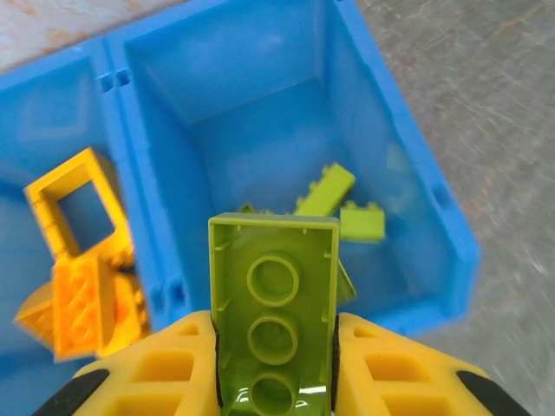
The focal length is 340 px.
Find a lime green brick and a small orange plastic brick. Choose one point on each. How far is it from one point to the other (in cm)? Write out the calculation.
Lime green brick: at (272, 262), depth ≈ 8.5 cm
Small orange plastic brick: at (83, 299), depth ≈ 23.4 cm
Gap in the image plane ≈ 14.5 cm
Depth gap = 23.4 - 8.5 = 14.9 cm
Total distance = √(gap in the image plane² + depth gap²) = √(14.5² + 14.9²) = 20.8 cm
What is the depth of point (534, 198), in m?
0.269
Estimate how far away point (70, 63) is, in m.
0.215
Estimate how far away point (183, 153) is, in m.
0.257
